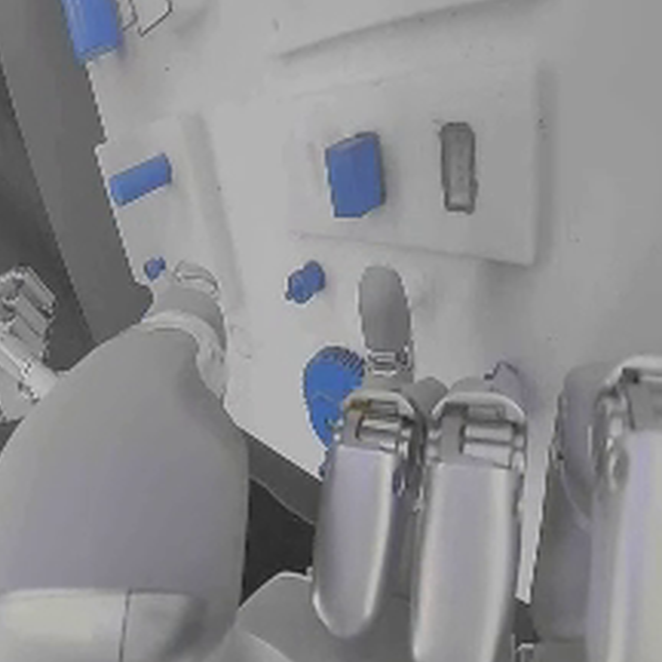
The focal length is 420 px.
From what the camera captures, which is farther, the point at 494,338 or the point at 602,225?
the point at 494,338

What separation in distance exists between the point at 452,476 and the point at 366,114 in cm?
11.3

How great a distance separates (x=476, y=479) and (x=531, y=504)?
13.4cm

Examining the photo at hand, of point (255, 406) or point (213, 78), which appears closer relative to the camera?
point (213, 78)

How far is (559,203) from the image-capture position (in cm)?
12.2

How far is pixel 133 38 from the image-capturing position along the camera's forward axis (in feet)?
0.762

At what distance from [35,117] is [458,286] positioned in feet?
1.898

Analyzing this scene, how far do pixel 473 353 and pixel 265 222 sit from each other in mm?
124

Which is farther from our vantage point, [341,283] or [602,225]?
[341,283]

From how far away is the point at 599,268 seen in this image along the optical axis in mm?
121

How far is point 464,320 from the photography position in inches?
6.59

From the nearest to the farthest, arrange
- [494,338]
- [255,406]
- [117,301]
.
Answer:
[494,338], [255,406], [117,301]

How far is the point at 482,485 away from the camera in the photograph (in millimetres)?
70

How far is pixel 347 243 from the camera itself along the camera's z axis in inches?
7.66

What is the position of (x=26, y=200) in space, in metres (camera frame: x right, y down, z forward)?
(-0.831, -0.295, 0.936)

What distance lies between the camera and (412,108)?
135mm

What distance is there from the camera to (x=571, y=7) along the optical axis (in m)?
0.095

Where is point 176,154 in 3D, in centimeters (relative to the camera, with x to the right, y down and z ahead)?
(-9.1, -8.5, 23.0)

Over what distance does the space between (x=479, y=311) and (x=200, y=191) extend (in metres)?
0.163

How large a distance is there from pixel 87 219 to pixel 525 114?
1.601 feet

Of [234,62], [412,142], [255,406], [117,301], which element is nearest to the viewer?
[412,142]

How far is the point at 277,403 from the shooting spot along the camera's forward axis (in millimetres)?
305

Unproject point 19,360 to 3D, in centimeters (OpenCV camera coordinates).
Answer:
(-20.9, 1.5, 23.3)
